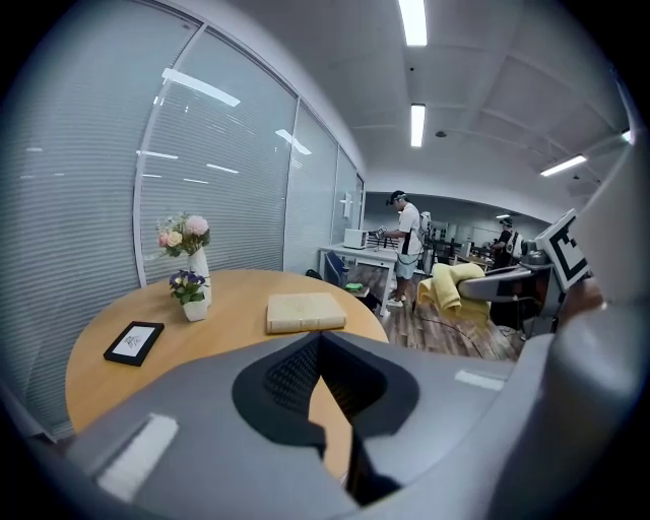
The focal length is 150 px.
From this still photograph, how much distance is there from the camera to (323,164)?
6.061 ft

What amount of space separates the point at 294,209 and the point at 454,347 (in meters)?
2.23

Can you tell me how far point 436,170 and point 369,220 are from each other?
7.581 feet

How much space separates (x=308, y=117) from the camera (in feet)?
4.45

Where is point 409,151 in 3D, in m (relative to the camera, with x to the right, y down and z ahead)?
(2.271, -2.786, 3.204)

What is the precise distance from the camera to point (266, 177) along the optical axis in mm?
1089

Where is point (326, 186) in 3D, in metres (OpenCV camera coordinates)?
(0.053, -1.011, 2.028)

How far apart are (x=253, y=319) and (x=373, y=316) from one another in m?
0.39

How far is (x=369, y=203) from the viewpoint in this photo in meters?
4.30

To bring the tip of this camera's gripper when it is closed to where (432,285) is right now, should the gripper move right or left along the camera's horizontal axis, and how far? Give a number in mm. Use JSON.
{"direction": "right", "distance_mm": 154}

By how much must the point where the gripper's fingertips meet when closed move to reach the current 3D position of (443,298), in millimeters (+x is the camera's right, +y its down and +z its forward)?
(157, 1, 65)

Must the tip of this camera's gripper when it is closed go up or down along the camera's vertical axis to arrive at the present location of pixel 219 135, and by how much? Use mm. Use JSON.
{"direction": "up", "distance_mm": 794}

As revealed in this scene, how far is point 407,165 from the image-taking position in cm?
333.0

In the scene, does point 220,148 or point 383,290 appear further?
point 383,290

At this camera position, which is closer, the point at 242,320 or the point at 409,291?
the point at 242,320

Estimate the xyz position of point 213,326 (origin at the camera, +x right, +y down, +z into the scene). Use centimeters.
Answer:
(-30.4, 19.1, 35.4)

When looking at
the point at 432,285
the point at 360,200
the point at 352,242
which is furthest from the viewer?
the point at 360,200

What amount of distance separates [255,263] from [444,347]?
6.560ft

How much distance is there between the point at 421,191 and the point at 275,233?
3909 millimetres

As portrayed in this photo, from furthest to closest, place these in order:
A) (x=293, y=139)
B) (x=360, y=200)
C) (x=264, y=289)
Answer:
(x=360, y=200)
(x=293, y=139)
(x=264, y=289)

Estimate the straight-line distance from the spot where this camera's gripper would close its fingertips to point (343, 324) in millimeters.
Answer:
338

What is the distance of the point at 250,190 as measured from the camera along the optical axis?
3.233ft

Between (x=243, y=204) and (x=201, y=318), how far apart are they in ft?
2.74

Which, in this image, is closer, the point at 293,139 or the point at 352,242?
the point at 293,139

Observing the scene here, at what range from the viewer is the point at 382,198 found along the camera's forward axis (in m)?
4.12

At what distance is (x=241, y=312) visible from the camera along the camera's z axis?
17.53 inches

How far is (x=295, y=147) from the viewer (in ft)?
4.24
